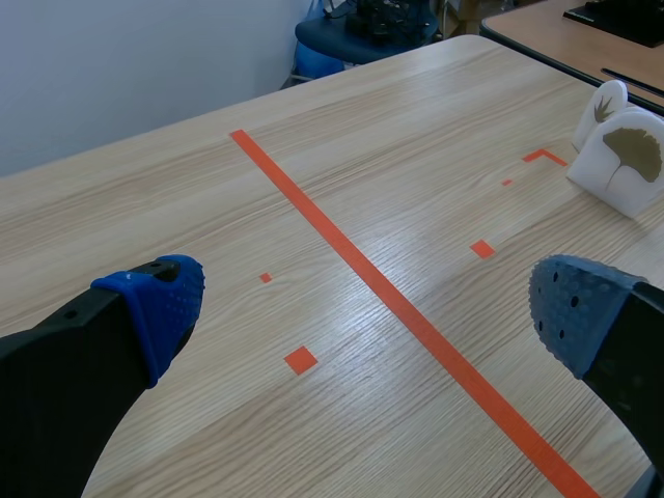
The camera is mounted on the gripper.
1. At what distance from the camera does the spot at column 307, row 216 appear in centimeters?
43.9 centimeters
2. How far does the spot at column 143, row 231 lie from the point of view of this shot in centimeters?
42.1 centimeters
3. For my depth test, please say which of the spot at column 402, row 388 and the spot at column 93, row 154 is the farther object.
the spot at column 93, row 154
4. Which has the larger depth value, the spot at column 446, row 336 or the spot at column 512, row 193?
the spot at column 512, row 193
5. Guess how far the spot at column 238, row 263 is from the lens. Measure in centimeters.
39.7 centimeters
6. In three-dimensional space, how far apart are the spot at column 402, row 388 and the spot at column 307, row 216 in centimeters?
20.6 centimeters
